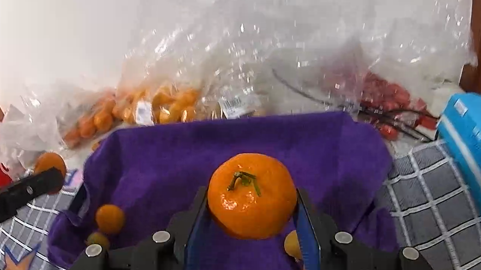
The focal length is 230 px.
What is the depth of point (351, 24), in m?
0.187
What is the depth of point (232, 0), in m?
0.295
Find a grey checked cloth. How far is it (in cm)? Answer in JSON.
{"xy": [424, 187], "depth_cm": 18.6}
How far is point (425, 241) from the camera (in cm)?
15.0
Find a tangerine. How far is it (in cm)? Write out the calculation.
Pixel: (251, 188)
Edge pixels: (207, 196), (296, 196)
Span in the image = 296 - 207 = 89 px
Physical span ≈ 4.2 cm
Depth = focal length * physical span / span in the image = 230 * 4.2 / 89 = 10.9 cm
